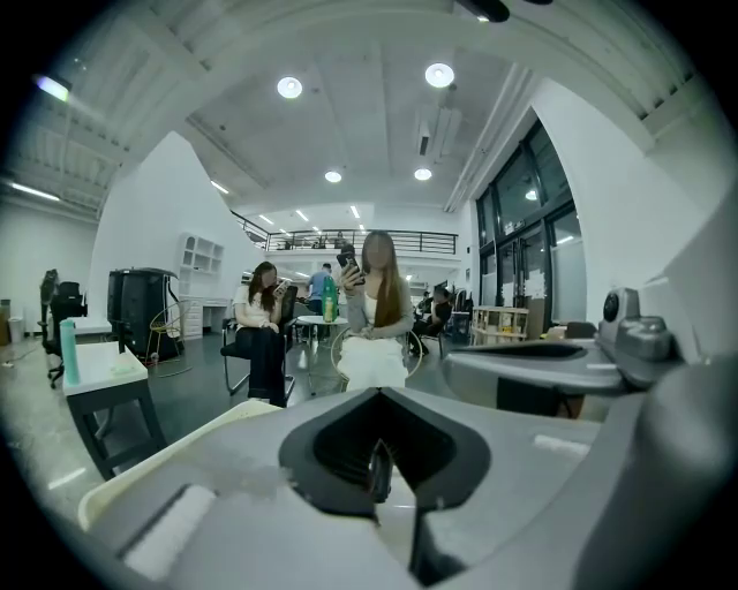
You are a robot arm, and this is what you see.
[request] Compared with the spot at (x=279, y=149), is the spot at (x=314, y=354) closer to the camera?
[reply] yes
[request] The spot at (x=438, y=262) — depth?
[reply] 5.41 meters
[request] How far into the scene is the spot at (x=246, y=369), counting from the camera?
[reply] 1.60 meters
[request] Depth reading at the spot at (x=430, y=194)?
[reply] 5.05 meters
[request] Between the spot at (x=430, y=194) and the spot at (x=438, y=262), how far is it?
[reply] 2.29 meters
